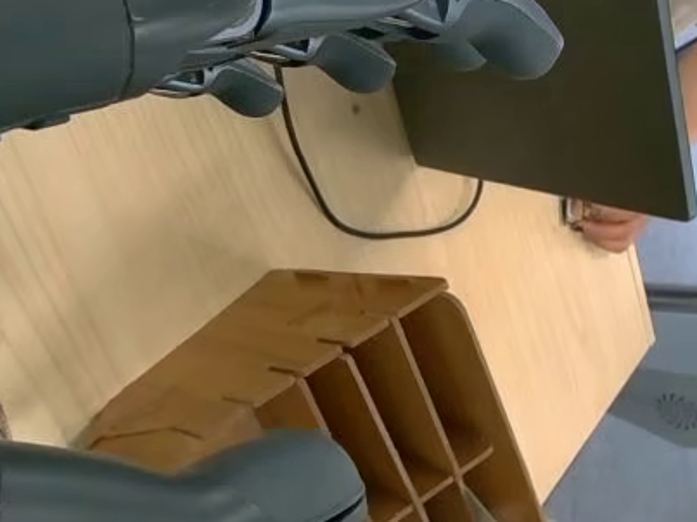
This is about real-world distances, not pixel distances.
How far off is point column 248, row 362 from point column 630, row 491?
1799 millimeters
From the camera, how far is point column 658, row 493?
1986 millimeters
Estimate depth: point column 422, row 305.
343 millimeters
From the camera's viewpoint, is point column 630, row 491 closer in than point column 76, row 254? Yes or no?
no
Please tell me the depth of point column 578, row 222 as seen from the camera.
649 millimeters
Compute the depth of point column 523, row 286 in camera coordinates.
588 millimeters
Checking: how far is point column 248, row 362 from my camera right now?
334 millimeters
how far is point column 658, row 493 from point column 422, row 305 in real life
1918 millimeters
